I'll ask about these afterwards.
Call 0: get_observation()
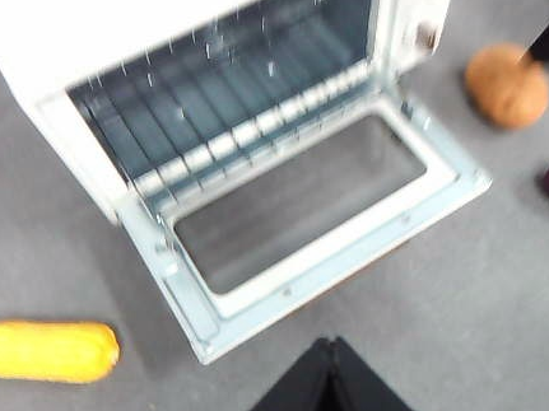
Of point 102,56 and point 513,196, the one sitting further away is point 513,196.
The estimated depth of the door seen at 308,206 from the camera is 56.0 centimetres.
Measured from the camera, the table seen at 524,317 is 49.0 centimetres away.
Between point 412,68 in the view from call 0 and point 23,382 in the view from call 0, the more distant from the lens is point 412,68 in the view from call 0.
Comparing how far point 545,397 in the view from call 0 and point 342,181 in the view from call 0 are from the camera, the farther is point 342,181 in the view from call 0.
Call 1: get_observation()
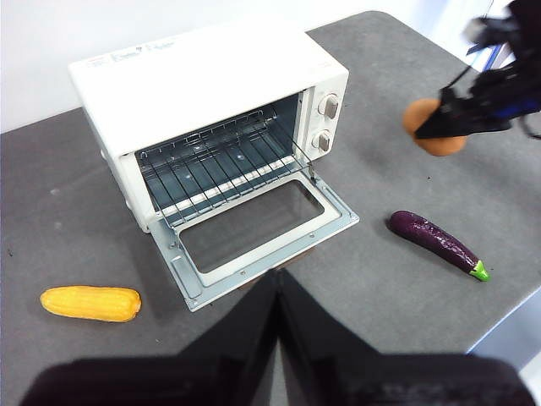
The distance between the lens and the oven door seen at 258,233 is 64.2 centimetres.
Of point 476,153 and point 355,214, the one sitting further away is point 476,153.
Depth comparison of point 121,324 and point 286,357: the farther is point 121,324.
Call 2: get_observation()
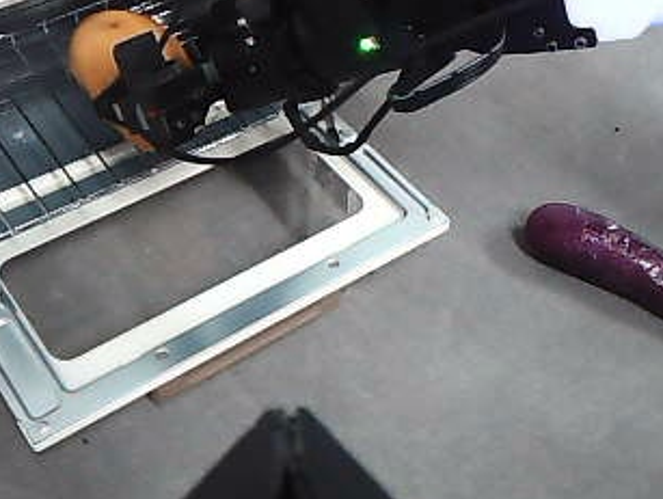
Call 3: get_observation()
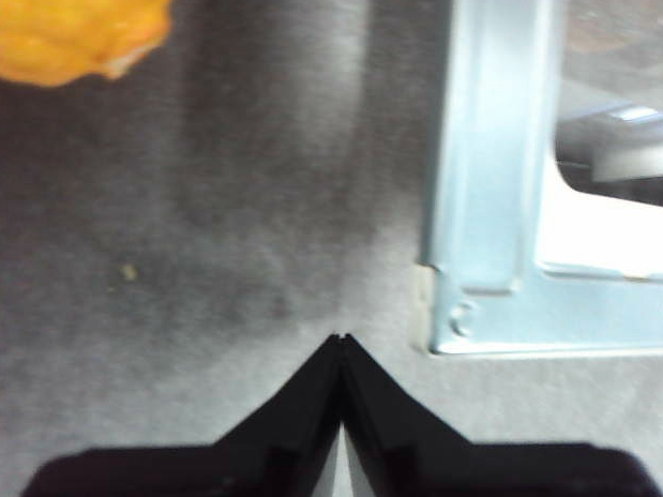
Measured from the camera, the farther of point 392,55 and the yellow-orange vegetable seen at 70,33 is point 392,55.
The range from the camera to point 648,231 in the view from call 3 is 12.7 centimetres.
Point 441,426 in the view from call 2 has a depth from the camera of 59.5 centimetres.
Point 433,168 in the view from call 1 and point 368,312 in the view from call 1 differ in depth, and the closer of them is point 368,312 in the view from call 1.
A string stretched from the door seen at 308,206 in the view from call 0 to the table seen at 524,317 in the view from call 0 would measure 22.2 centimetres.
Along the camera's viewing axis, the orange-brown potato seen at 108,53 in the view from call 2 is 57.8 centimetres out.
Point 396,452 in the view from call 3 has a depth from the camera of 6.3 centimetres.
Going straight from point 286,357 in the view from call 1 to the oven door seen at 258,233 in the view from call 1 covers 53.9 centimetres.
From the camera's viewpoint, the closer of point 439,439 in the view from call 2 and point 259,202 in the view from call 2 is point 439,439 in the view from call 2.
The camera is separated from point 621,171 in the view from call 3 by 19.5 centimetres.
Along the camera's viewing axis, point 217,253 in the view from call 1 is 61.5 centimetres out.
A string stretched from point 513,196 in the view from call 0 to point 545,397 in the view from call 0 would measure 19.1 centimetres.
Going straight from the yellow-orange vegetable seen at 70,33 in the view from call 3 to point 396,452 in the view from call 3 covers 8.6 centimetres.
